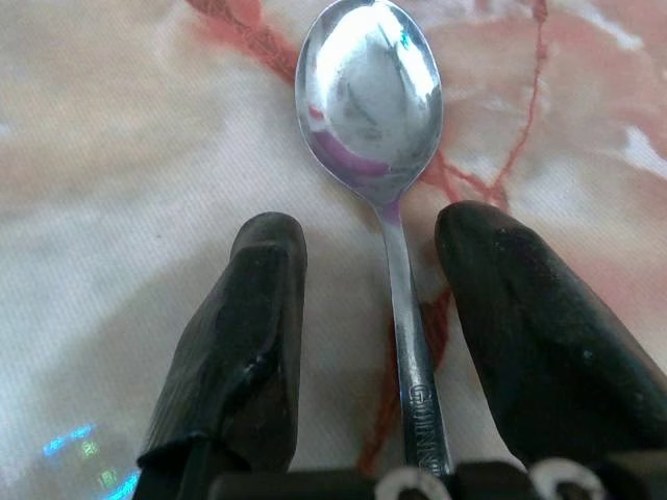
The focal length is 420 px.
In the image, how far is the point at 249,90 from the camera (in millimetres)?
129

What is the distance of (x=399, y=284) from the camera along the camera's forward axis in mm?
94

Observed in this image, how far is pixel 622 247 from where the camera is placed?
0.346 feet

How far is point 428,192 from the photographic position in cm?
11.3

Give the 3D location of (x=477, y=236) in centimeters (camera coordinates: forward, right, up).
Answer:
(9.0, 3.2, 0.2)

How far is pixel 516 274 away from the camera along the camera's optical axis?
69mm

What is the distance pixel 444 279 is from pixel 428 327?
13 mm

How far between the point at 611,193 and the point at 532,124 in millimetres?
30

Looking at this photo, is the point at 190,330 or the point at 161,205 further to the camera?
the point at 161,205

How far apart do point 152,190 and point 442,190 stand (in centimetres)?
8.0

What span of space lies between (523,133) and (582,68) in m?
0.036

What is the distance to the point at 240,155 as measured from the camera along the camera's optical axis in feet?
0.387

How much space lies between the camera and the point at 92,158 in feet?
0.388

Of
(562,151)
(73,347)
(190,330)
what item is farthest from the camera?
(562,151)

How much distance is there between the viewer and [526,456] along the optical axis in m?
0.072

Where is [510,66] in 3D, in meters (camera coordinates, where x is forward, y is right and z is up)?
(0.134, 0.058, 0.059)

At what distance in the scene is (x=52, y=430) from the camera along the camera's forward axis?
0.088m

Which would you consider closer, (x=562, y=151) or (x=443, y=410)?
(x=443, y=410)

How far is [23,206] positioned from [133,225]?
0.033 meters

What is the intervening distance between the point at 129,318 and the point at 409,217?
7.4 centimetres

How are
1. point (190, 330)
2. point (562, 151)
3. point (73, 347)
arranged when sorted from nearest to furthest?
point (190, 330), point (73, 347), point (562, 151)

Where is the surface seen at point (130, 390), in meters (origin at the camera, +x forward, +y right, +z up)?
(0.091, -0.045, -0.032)

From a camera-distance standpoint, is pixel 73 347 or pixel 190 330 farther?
pixel 73 347
